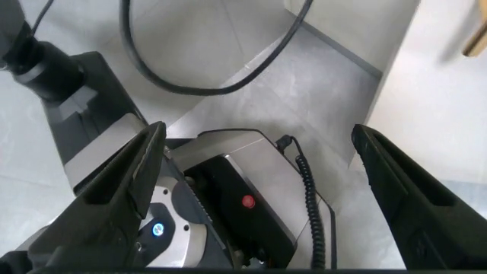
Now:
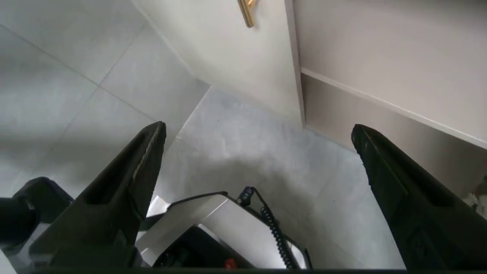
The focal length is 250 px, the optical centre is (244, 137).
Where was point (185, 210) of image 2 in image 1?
[215, 139]
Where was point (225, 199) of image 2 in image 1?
[261, 137]
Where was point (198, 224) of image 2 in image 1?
[226, 155]
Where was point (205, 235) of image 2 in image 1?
[229, 167]
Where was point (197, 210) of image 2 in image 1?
[228, 141]
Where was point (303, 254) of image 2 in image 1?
[330, 213]
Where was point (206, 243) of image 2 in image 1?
[228, 176]
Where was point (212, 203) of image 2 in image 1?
[246, 138]
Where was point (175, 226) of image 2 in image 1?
[201, 152]
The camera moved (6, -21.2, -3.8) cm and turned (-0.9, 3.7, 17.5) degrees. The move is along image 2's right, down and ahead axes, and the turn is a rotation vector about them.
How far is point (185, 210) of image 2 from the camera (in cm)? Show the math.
Match in image 1: (215, 139)
Lens distortion: small
Corrected for the turn = (215, 139) rotated by (0.9, -3.7, -17.5) degrees = (200, 146)
Disparity in y = 146 − 210 = -64 px
Pixels from centre = 146 − 137 = 9 px
Depth = (focal length × move down − pixels from centre × move ahead) ÷ disparity = (250 × (-21.2) − 9 × (-3.8)) ÷ (-64) = (-5300 − (-34.2)) ÷ (-64) = -5265.8 ÷ (-64) = 82.3 cm
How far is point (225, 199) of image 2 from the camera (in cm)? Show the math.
Match in image 1: (261, 137)
Lens distortion: small
Corrected for the turn = (261, 137) rotated by (0.9, -3.7, -17.5) degrees = (244, 130)
Disparity in y = 130 − 199 = -69 px
Pixels from centre = 130 − 137 = -7 px
Depth = (focal length × move down − pixels from centre × move ahead) ÷ disparity = (250 × (-21.2) − (-7) × (-3.8)) ÷ (-69) = (-5300 − 26.6) ÷ (-69) = -5326.6 ÷ (-69) = 77.2 cm
